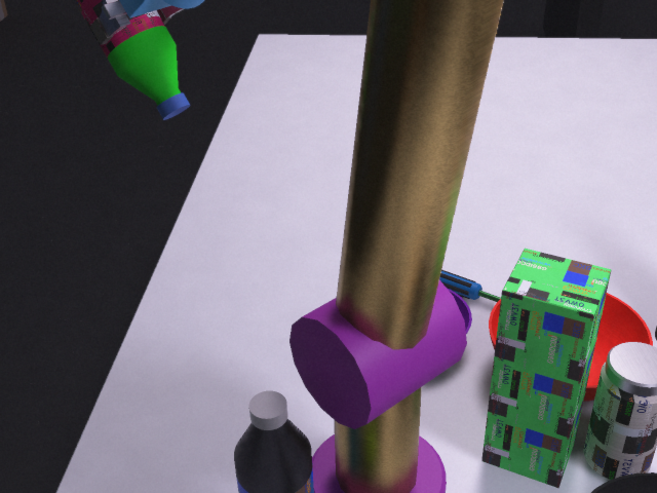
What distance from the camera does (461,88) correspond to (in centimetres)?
49.5

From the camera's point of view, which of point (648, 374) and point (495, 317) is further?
point (495, 317)

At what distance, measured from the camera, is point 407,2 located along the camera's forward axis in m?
0.46

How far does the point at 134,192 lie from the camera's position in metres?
2.50

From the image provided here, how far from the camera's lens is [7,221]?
2.40 m

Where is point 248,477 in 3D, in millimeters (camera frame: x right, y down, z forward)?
(-64, 185, 675)

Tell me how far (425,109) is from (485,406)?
49.0 cm

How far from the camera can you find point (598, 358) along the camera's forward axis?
95.0cm

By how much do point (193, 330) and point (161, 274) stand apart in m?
0.12

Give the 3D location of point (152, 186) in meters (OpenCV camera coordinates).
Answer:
(-0.529, -0.180, 2.530)

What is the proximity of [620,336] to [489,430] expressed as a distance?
0.751ft

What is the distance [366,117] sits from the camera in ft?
1.73

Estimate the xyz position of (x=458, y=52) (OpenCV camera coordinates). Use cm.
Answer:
(7.3, -10.9, 47.6)

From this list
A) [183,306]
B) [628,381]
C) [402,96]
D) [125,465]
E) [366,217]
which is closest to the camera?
[402,96]

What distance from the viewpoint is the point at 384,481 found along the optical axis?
74.3 centimetres

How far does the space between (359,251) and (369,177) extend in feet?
0.21

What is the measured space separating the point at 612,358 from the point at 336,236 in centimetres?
48.6

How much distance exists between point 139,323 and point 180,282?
87 mm

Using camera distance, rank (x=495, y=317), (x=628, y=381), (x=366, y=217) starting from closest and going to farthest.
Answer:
(x=366, y=217)
(x=628, y=381)
(x=495, y=317)

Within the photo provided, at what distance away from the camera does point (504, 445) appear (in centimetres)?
81.7

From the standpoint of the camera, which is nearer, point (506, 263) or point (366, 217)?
point (366, 217)

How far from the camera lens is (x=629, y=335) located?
3.065ft

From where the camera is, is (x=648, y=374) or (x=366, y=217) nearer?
(x=366, y=217)
